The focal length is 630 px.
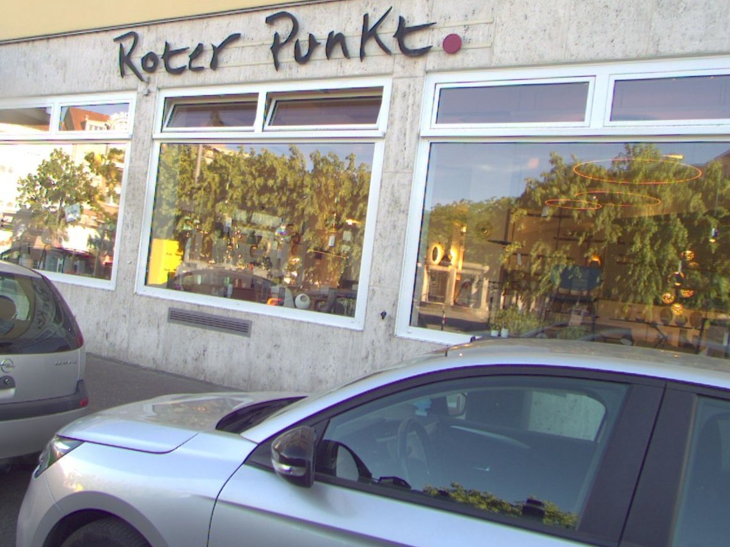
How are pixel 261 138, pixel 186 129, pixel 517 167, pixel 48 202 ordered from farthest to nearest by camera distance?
pixel 517 167 > pixel 48 202 > pixel 186 129 > pixel 261 138

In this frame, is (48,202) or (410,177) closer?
(410,177)

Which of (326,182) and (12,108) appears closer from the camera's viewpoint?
(12,108)

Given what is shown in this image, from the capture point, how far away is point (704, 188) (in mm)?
12855

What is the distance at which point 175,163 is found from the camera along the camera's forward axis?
837 cm

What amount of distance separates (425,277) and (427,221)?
0.58 metres

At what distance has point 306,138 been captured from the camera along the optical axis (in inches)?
276

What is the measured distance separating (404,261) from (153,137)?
375 cm

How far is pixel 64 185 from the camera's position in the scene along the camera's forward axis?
10.9 meters

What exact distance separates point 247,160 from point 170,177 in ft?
22.8

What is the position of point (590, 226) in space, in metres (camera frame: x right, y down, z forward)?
(5.45, -1.11, 16.40)

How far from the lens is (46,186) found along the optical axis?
10.6 metres

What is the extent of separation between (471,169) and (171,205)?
7189mm

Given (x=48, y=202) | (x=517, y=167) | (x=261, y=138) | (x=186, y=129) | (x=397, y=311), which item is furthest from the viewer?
(x=517, y=167)

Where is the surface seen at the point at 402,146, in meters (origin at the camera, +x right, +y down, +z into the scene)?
(0.36, -1.25, 6.61)

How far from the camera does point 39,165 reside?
10419 mm

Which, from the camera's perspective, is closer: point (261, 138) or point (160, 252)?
point (261, 138)

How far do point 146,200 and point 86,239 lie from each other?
4.56 ft

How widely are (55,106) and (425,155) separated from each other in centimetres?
570

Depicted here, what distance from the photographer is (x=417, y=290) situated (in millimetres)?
6622

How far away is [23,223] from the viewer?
10.2 m

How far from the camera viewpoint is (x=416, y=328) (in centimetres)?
648

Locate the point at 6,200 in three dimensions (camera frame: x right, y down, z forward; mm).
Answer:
(-5932, -1162, 9832)
